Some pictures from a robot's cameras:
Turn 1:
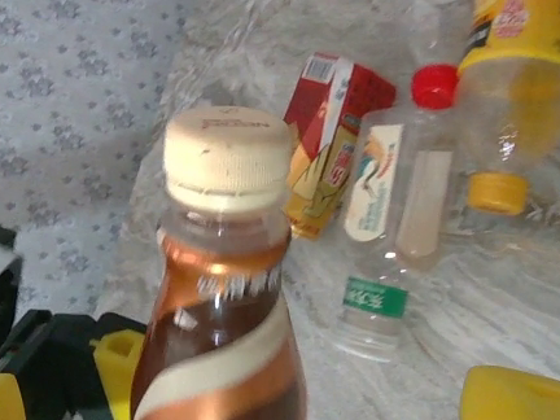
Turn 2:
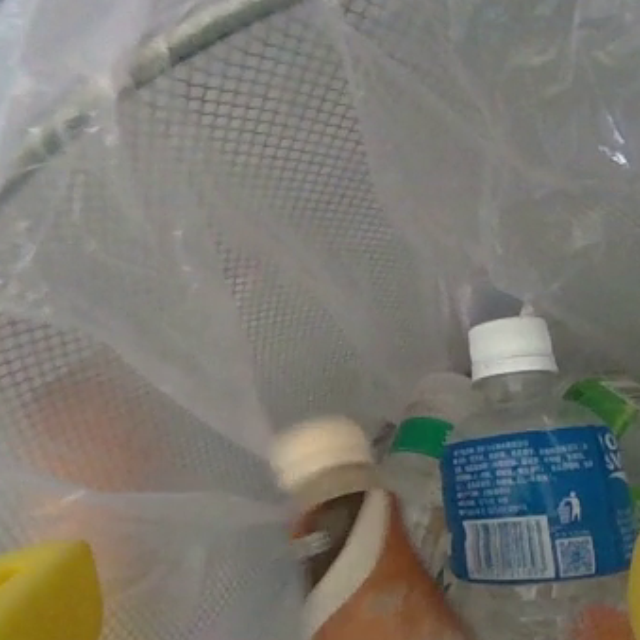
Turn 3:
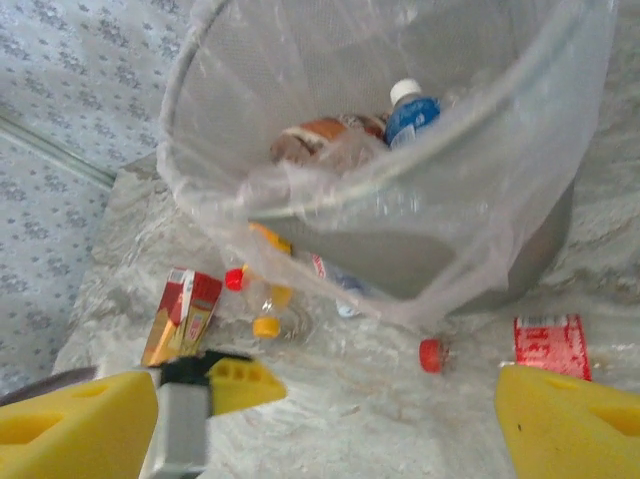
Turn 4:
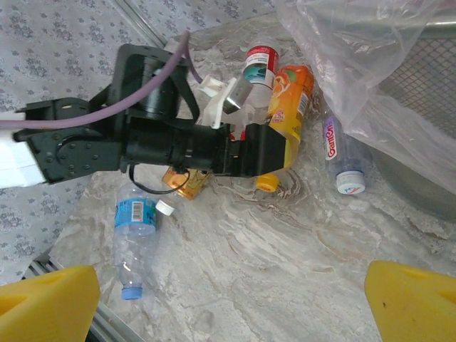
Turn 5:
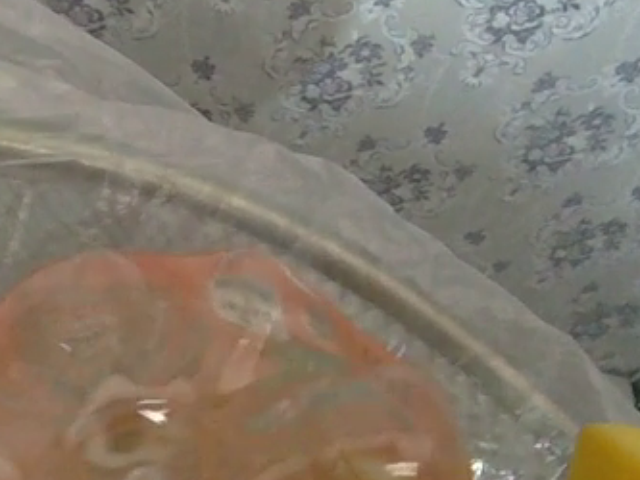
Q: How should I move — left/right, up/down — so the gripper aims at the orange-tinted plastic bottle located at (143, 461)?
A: 0.4 inches to the left, 0.3 inches up.
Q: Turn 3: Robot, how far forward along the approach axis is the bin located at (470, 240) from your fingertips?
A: Approx. 3.5 inches.
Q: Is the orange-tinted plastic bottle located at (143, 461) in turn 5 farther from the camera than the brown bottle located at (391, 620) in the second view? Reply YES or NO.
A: NO.
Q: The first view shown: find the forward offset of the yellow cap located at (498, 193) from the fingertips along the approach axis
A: Approx. 7.2 inches.
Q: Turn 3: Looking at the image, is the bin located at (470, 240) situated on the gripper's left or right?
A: Right.
